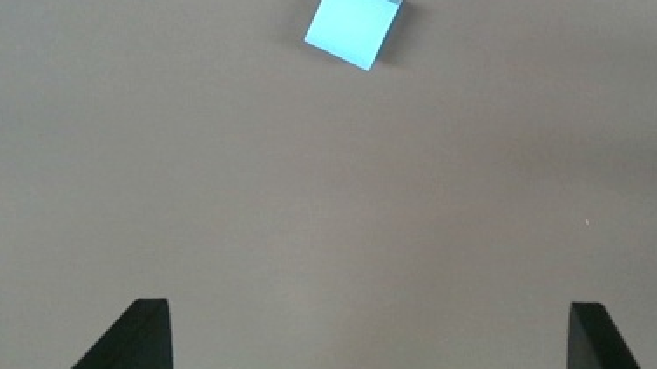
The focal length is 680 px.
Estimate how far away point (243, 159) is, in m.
0.649
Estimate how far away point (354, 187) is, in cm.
65.1
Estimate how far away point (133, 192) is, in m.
0.660
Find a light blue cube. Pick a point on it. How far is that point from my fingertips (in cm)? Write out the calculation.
Where the fingertips would meet: pixel (369, 340), depth ≈ 16.4 cm
Light blue cube: pixel (349, 26), depth ≈ 56.0 cm
Ahead = object depth - fingertip depth = 56.0 - 16.4 = 39.6 cm
Right of the fingertips ≈ -4.1 cm
Down from the fingertips ≈ -11.1 cm
Total distance = √(ahead² + right² + down²) = √(39.6² + (-4.1)² + (-11.1)²) = 41.3 cm
